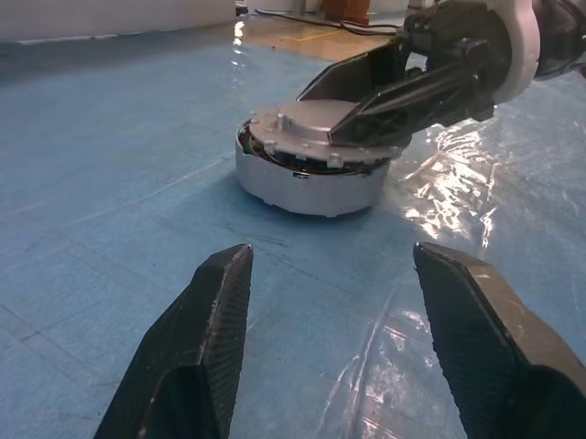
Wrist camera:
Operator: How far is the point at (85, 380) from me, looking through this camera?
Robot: 11.7 centimetres
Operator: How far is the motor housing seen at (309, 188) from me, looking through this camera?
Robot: 18.4 centimetres
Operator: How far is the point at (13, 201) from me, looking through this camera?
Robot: 19.3 centimetres
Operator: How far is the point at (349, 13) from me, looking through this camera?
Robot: 96.0 centimetres
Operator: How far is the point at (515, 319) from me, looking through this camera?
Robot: 6.6 centimetres
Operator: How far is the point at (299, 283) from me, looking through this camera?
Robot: 16.4 centimetres
